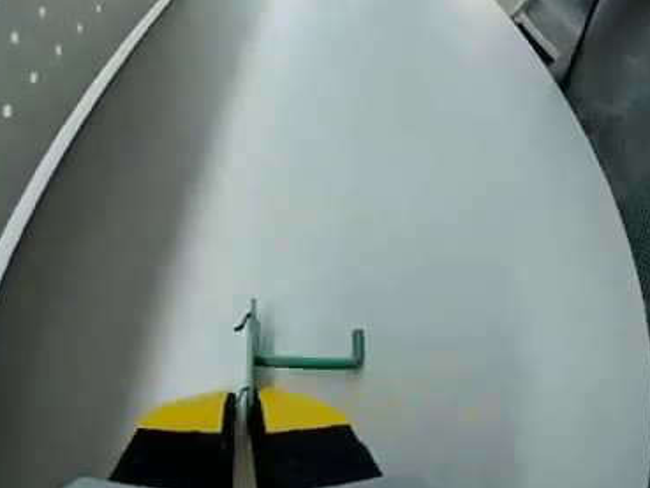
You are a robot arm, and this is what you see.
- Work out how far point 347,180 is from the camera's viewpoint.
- 17.6 centimetres
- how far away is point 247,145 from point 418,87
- 12.2 centimetres
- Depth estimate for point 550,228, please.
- 17.8 centimetres
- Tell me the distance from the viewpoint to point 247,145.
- 18.1 centimetres
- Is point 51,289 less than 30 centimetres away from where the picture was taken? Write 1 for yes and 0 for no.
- 1
